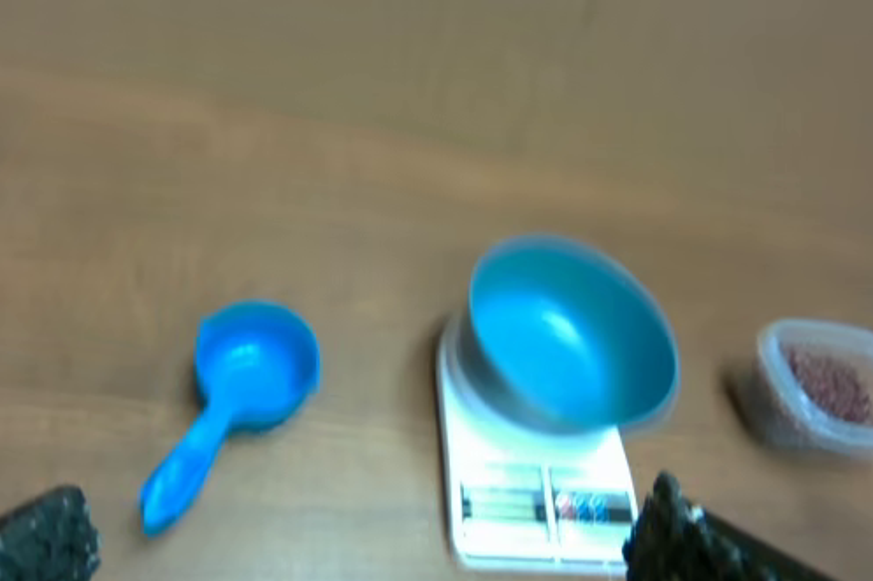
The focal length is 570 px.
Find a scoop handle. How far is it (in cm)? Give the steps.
Position in the image: (174, 483)
Edge pixels: (144, 526), (226, 412)
Size in the image = sqrt((226 - 144)^2 + (526 - 412)^2) = 140 px
True size: about 8.3 cm
Distance from the camera = focal length * true size / size in the image = 570 * 8.3 / 140 = 33.8 cm
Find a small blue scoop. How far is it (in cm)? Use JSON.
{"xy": [257, 362], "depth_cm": 44.4}
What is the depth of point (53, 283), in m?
0.449
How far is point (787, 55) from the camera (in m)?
0.624
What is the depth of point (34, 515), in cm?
8.0
